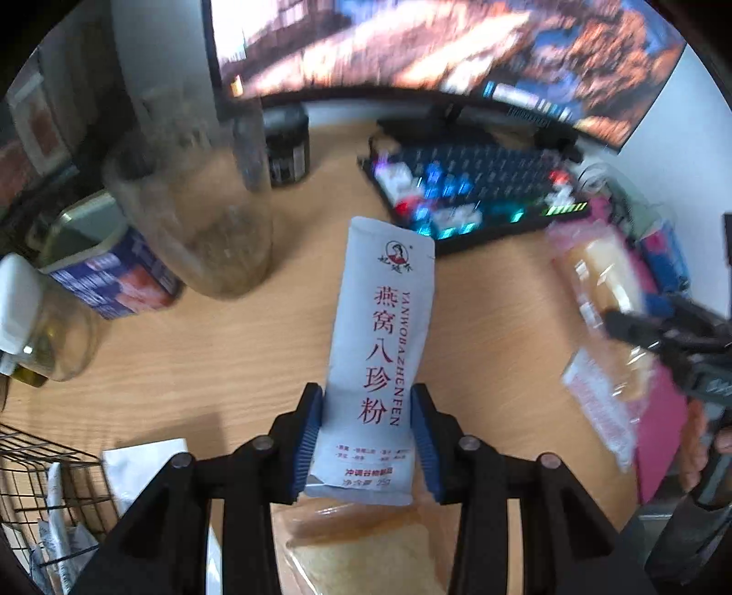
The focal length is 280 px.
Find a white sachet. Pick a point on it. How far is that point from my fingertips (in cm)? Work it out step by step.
Where the fingertips would meet: pixel (362, 384), depth ≈ 13.1 cm
White sachet: pixel (384, 347), depth ≈ 12.2 cm
Forward = object depth - fingertip depth = 12.2 - 13.1 = -0.9 cm
Right of the fingertips ≈ 1.0 cm
Down from the fingertips ≈ -1.9 cm
Straight-line distance = sqrt(forward^2 + right^2 + down^2) = sqrt((-0.9)^2 + 1.0^2 + (-1.9)^2) = 2.3 cm
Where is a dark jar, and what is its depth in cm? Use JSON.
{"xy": [288, 147], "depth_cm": 20.1}
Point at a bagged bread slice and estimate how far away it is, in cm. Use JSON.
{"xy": [366, 549], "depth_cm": 11.5}
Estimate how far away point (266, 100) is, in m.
0.133
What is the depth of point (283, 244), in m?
0.213
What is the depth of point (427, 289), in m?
0.139
